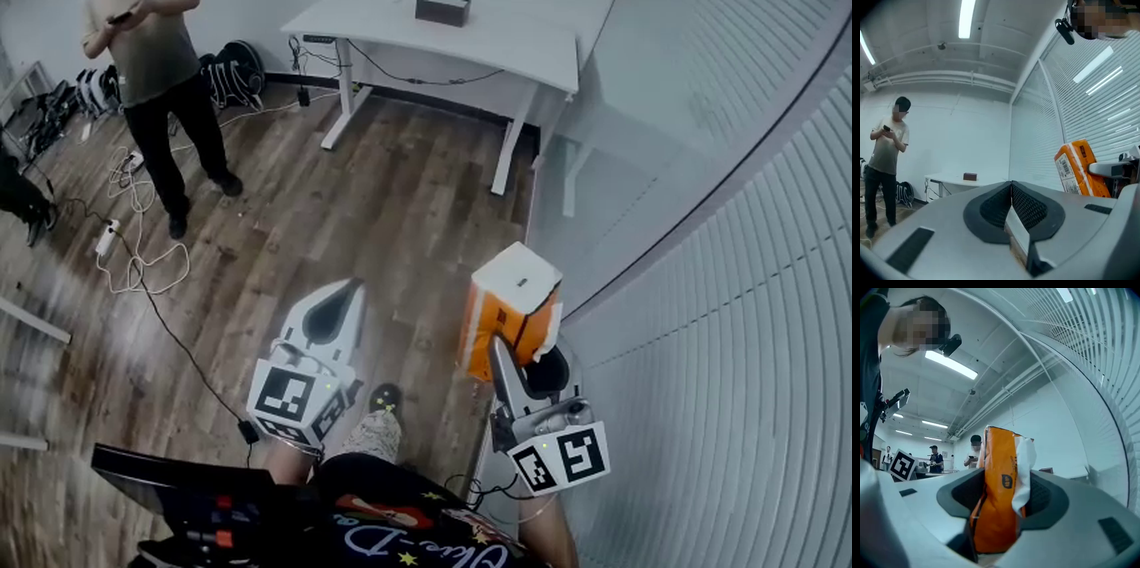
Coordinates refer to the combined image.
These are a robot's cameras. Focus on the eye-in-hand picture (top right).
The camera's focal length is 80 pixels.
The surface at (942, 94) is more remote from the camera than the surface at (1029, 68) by 0.66m.
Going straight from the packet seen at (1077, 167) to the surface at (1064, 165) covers 0.03m.
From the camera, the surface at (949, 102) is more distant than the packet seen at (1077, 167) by 1.54m.
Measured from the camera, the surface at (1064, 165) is 0.17m away.
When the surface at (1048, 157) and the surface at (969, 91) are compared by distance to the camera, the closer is the surface at (1048, 157).
